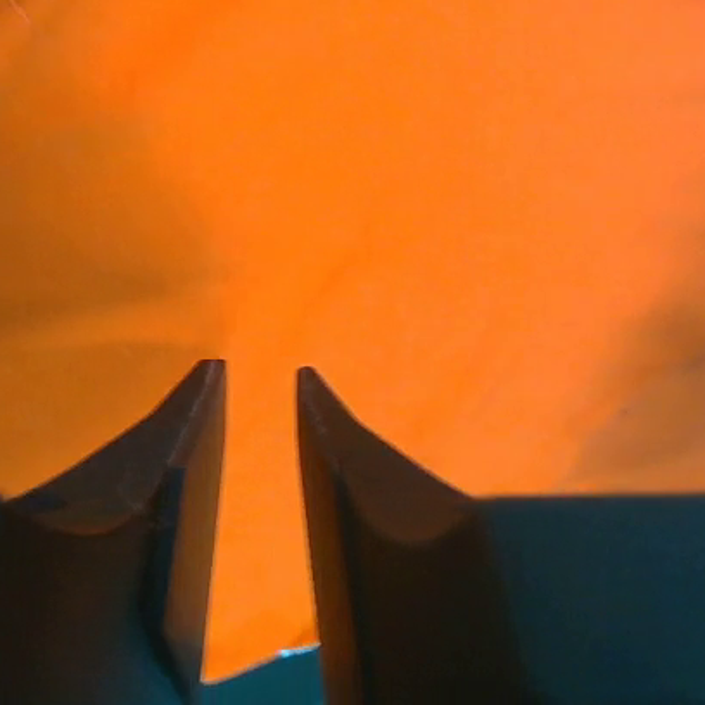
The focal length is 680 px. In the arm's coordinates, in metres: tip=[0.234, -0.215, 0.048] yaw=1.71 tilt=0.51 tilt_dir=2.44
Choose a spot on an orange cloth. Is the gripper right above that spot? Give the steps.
Orange cloth: at (400, 139)
Where the gripper would land: (208, 307)
Gap right in the picture ≈ 0.051 m
Gap up in the picture ≈ 0.038 m
Picture right, in the arm's axes = (cos(yaw), sin(yaw)) = (cos(1.71), sin(1.71)) = (-0.139, 0.990)
Picture up, in the arm's axes = (-sin(yaw), cos(yaw)) = (-0.990, -0.139)
Move = gap right × picture right + gap up × picture up = 0.051 × (-0.139, 0.990) + 0.038 × (-0.990, -0.139) = (-0.045, 0.045) m
New position = tip + move = (0.234, -0.215) + (-0.045, 0.045) = (0.189, -0.170) m
Distance to move = √((-0.045)² + 0.045²) = 0.064 m
Lined up (within 0.02 m)? 0.064 ≥ 0.02, so no
